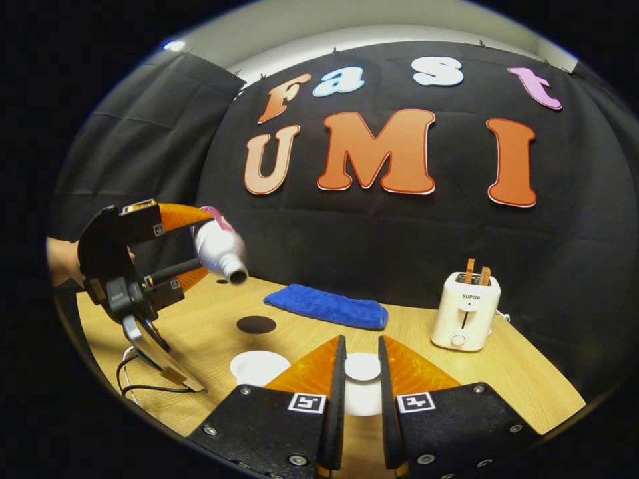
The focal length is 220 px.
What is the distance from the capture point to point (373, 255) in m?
0.619

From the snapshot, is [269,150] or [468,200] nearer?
[468,200]

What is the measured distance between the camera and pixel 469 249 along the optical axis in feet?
1.505

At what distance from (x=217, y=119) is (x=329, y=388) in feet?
5.141

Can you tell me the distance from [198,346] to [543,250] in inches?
34.12

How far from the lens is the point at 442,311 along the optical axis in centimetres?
34.6

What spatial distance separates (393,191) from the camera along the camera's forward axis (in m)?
0.561

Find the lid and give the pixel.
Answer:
(363,366)

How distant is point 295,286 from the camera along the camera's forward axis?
2.463 ft

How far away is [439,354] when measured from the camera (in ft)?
1.025

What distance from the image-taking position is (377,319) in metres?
0.487

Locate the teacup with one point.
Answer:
(258, 366)

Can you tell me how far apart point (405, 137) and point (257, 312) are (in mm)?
713

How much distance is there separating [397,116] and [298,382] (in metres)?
0.735

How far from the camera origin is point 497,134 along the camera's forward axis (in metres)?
0.363

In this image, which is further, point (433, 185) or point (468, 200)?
point (433, 185)

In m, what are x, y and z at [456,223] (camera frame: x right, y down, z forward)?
(0.353, -0.049, 0.472)

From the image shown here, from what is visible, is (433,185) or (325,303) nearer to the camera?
(433,185)

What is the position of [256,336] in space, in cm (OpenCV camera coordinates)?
(-15.1, 24.1, 42.1)
